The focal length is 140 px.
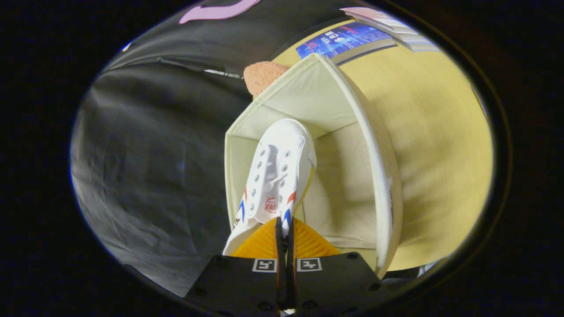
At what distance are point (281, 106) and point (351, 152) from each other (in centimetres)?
14.5

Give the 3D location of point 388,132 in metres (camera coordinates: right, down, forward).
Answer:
(0.179, -0.062, 0.199)

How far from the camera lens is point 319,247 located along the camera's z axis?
0.278 feet

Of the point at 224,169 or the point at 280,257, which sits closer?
the point at 280,257

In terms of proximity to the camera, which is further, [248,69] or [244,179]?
[248,69]

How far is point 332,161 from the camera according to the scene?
0.26m

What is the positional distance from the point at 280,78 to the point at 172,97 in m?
0.60

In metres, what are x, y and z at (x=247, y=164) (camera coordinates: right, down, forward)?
(-0.064, 0.001, 0.242)

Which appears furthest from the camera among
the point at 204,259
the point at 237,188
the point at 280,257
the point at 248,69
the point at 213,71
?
the point at 213,71

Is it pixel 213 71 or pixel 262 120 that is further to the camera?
pixel 213 71

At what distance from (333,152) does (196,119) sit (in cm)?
54.3

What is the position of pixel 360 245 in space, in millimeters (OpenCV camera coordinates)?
(141, 173, 201)

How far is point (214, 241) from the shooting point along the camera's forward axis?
466 mm

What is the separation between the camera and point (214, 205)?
0.51 metres

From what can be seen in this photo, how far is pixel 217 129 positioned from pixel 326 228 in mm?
567

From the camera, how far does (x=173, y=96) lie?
1.329 feet

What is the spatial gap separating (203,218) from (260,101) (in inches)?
21.46

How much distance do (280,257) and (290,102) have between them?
173mm

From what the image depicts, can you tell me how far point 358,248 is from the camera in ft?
0.67

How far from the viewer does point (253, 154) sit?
0.25 metres

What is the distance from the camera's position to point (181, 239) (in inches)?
14.91

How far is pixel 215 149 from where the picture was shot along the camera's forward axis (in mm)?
541

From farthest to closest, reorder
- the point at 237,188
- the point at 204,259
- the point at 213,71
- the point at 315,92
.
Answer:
1. the point at 213,71
2. the point at 204,259
3. the point at 237,188
4. the point at 315,92
